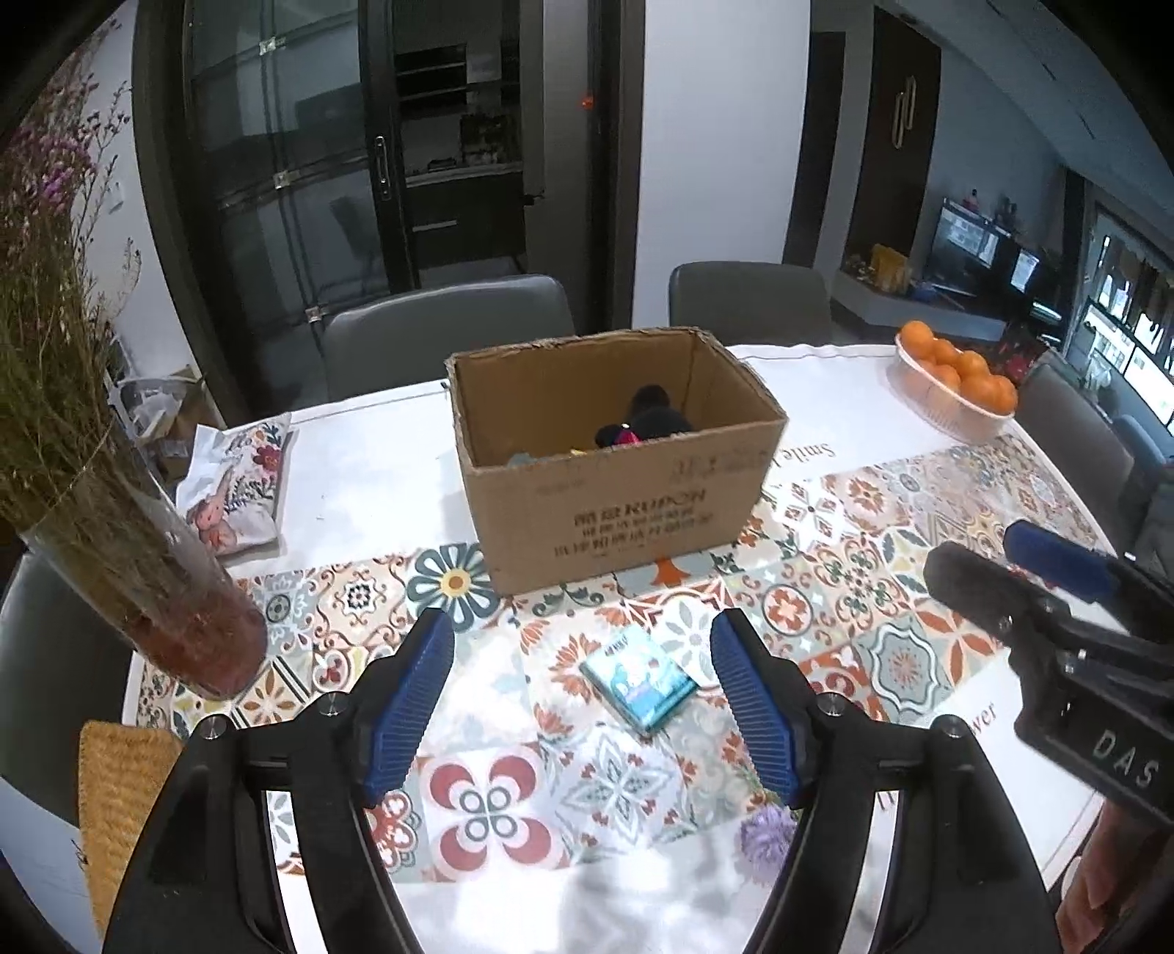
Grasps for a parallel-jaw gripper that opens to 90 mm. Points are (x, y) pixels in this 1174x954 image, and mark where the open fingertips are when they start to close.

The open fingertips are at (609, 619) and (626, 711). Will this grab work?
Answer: No

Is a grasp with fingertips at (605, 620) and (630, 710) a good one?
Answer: No

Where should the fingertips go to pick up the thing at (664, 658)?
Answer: [[598, 722], [668, 644]]

